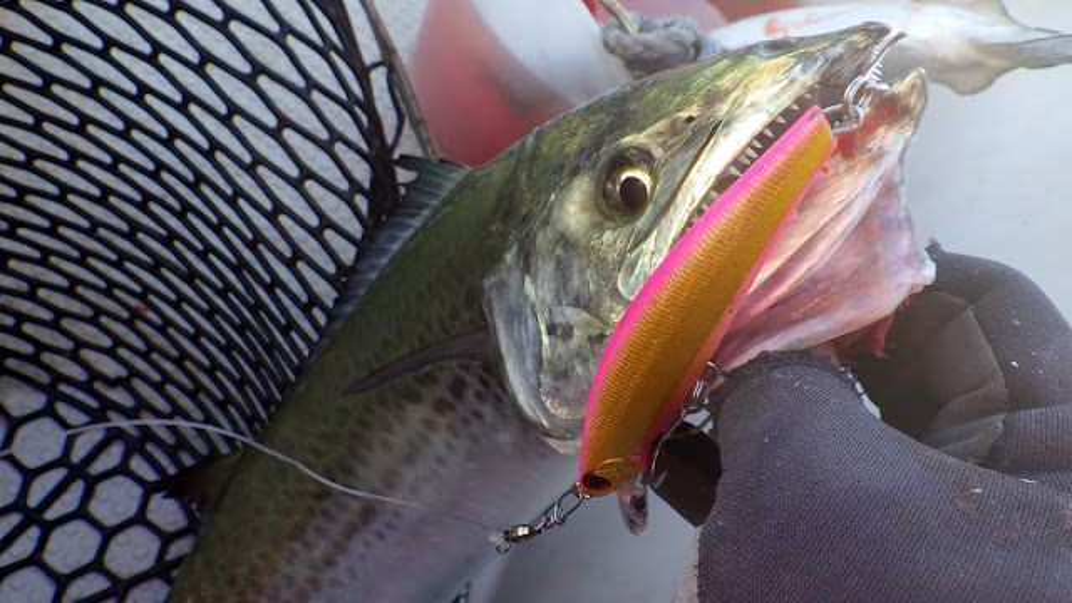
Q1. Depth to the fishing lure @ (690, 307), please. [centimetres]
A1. 22.4 cm

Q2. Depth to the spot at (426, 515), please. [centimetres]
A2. 34.6 cm

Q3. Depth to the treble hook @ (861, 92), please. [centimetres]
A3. 23.2 cm

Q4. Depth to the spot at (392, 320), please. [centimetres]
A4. 34.6 cm

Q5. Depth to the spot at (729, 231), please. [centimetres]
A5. 21.8 cm

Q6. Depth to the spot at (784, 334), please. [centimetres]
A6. 24.9 cm

